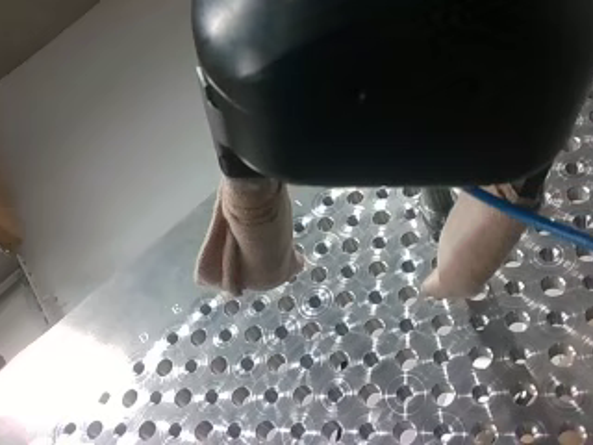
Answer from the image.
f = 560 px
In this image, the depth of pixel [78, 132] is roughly one hundred seventy-four centimetres.
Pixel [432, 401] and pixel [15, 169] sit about one hundred eighty centimetres from each other.
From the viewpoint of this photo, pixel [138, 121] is one hundred sixty-six centimetres away.
